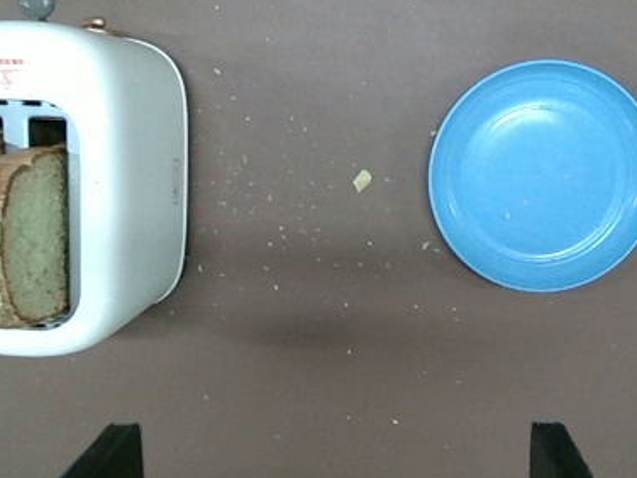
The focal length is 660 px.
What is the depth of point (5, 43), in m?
0.41
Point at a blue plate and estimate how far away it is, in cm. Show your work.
Position in the image: (546, 155)
Edges: (544, 61), (544, 290)
Size in pixels = 290 − 61 = 229 px
Physical size ≈ 19.8 cm
Depth = focal length × physical size ÷ size in pixels = 660 × 19.8 ÷ 229 = 57.1 cm
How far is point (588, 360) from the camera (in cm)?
60.0
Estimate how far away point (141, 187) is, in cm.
46.5
